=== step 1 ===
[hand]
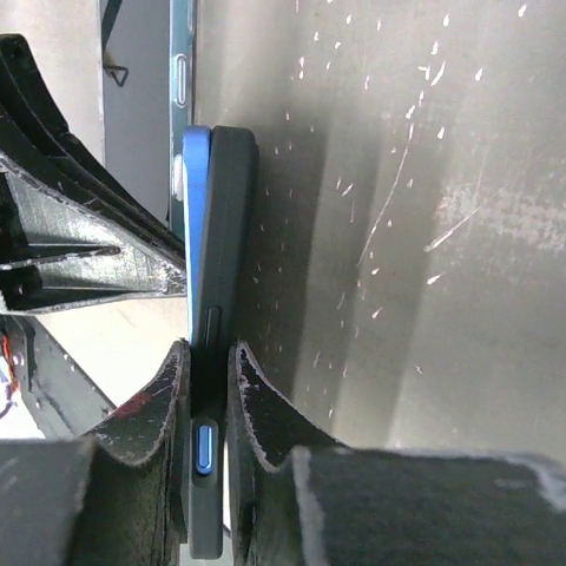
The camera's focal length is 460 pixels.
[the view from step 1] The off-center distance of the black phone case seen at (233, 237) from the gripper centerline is 0.6 cm to the right.
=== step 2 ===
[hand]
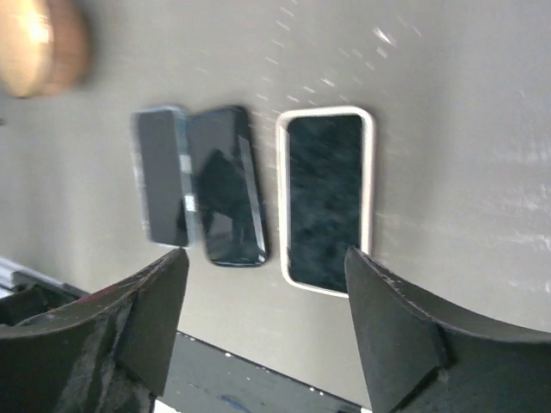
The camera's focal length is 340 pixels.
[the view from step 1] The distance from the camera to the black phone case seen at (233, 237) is 12.5 cm.
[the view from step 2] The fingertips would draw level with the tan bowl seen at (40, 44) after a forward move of 26.4 cm.
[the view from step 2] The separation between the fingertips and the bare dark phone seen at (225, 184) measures 18.2 cm.
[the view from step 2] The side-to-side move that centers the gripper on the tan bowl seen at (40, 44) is 23.3 cm to the left.
